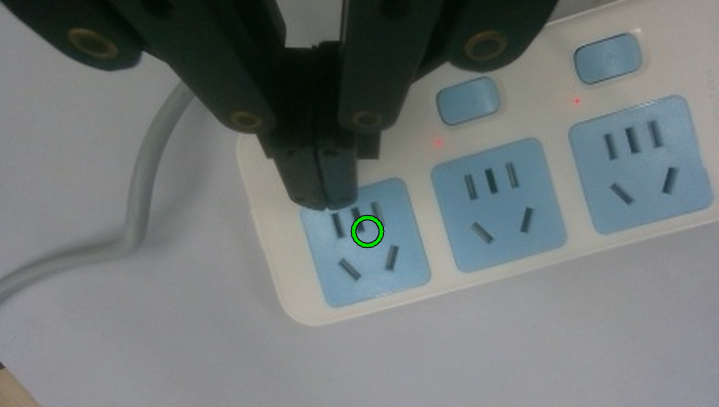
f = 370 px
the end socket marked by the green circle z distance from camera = 4.5 inches.
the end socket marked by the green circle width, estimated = 1.3 inches.
